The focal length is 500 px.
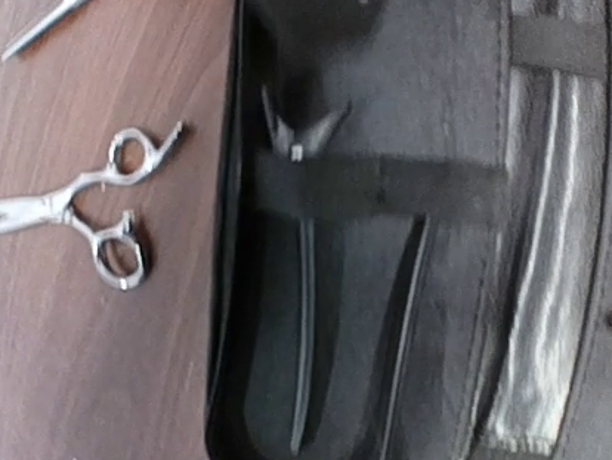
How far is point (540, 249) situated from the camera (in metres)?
0.14

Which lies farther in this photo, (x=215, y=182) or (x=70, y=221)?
(x=70, y=221)

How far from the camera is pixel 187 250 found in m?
0.20

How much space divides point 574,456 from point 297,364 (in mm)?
97

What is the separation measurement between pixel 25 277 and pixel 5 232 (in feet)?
0.11

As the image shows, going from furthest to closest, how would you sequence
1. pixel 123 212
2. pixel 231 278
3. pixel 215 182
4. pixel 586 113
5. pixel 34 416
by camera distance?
pixel 34 416 > pixel 123 212 > pixel 215 182 > pixel 231 278 > pixel 586 113

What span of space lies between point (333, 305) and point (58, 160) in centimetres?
16.8

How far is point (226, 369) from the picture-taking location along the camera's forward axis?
16.5cm

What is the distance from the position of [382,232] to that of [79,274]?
0.526 ft

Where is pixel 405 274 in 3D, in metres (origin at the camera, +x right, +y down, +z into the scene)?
(0.030, 0.013, 0.147)

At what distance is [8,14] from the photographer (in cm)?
25.5

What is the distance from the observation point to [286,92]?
0.15 metres

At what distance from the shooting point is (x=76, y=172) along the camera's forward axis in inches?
8.98

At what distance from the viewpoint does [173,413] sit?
0.21 metres

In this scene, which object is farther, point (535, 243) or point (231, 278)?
point (231, 278)

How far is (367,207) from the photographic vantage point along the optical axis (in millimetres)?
148

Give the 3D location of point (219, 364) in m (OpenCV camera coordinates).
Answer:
(-0.030, 0.046, 0.165)

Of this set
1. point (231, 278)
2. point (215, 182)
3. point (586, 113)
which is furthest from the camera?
point (215, 182)

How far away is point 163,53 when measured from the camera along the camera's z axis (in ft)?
0.66

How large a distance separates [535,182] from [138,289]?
0.548ft

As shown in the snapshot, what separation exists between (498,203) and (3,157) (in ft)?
0.87

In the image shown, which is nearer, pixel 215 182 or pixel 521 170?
pixel 521 170

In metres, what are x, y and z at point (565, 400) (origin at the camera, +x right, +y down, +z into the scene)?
(0.081, 0.050, 0.134)
